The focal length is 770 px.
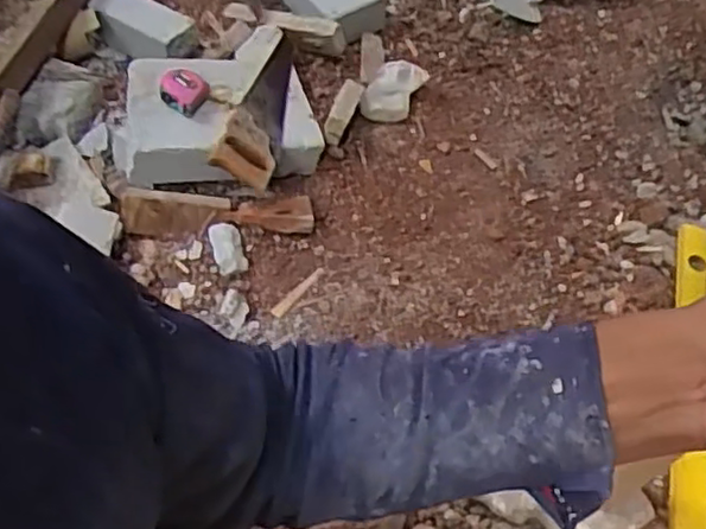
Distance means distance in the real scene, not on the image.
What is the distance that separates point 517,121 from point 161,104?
580 millimetres

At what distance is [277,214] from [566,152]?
20.15 inches

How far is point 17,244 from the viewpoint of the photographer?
0.23 meters

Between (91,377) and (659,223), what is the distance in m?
1.14

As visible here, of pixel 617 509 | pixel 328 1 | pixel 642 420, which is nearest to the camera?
pixel 642 420

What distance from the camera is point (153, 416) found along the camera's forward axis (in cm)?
26.2

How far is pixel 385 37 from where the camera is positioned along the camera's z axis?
139.3cm

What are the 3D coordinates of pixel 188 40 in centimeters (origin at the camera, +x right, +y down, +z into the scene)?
(-26.5, -36.0, 124.0)

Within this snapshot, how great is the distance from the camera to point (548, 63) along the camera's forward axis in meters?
1.38

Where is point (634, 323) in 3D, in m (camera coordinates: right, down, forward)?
(0.126, 0.026, 0.349)

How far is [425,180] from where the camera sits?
1.22 metres

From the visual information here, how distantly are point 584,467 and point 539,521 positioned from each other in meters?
0.67

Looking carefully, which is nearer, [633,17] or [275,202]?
[275,202]

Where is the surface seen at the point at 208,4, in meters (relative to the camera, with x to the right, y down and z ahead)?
(-0.268, -0.482, 1.427)

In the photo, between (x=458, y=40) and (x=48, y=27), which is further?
(x=458, y=40)

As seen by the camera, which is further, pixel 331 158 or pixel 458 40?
pixel 458 40

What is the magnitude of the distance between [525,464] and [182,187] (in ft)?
2.83

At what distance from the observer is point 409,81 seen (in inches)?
51.31

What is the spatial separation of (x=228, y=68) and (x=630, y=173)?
0.67 m

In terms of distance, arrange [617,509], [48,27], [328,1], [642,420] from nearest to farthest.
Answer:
[642,420], [617,509], [48,27], [328,1]

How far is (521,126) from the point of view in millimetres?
1288

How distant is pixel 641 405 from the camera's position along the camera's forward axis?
0.34 meters

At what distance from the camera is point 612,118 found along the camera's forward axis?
130.9cm
